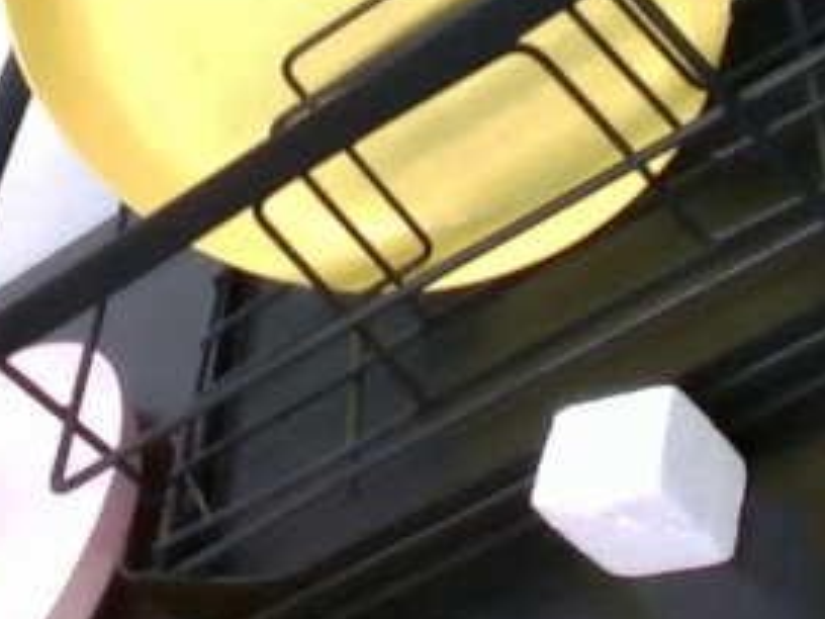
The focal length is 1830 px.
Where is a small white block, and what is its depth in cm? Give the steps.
Position in the image: (641, 480)
Edges: (531, 497), (745, 468)
Apparent size = sqrt((745 - 531)^2 + (497 - 468)^2) = 216 px
Physical size: about 5.3 cm
Depth = focal length * physical size / apparent size = 1830 * 5.3 / 216 = 44.9 cm
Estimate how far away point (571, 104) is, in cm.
50.1
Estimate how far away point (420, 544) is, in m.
0.477
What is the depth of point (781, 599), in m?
0.408
